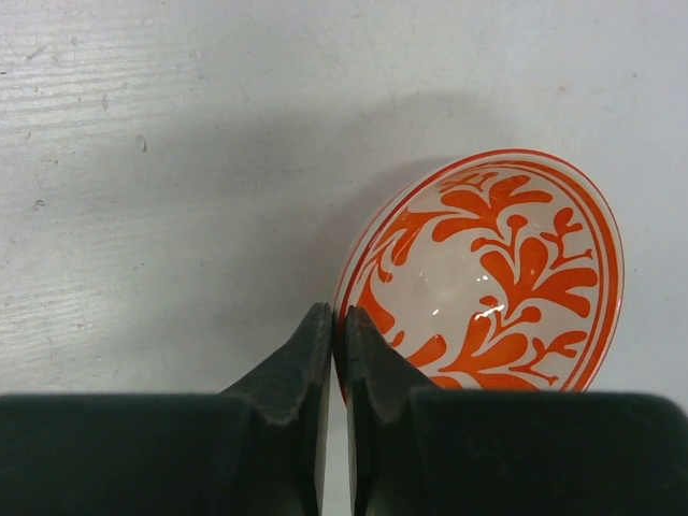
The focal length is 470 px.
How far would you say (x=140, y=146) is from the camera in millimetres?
159

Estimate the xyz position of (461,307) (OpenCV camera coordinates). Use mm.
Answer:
(48, 20, 189)

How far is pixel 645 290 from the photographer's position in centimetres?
26.9

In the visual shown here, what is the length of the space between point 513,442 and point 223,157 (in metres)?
0.156

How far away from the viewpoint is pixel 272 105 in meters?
0.171

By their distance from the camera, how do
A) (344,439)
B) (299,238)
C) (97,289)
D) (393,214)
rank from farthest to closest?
(344,439) → (299,238) → (97,289) → (393,214)

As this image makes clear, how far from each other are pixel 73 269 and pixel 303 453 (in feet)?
0.415

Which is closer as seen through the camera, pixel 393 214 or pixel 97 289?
pixel 393 214

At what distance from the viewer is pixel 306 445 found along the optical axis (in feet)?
0.269

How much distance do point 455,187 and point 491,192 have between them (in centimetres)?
1.5

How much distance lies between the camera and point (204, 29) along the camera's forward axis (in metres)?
0.157

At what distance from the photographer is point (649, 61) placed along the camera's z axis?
228mm

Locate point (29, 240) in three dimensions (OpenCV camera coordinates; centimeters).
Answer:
(-10.4, -0.6, 15.4)

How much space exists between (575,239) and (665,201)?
12.3cm

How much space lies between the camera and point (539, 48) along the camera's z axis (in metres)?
0.204

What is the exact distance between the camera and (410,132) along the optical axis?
192 millimetres

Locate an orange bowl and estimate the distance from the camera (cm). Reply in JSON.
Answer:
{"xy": [506, 280], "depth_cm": 18.7}

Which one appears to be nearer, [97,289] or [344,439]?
[97,289]
